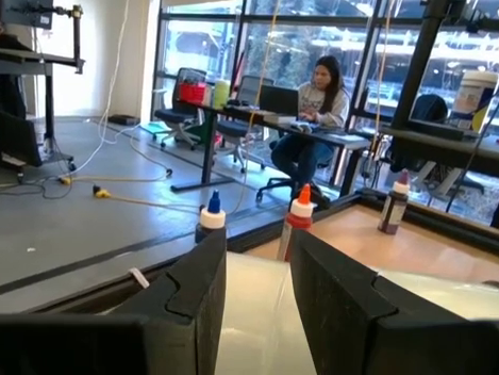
* **the small bottle at <298, 218> sideways distance from gripper (centimeters):** 9 to the right
* **the small bottle at <298, 218> camera depth (centimeters):** 43
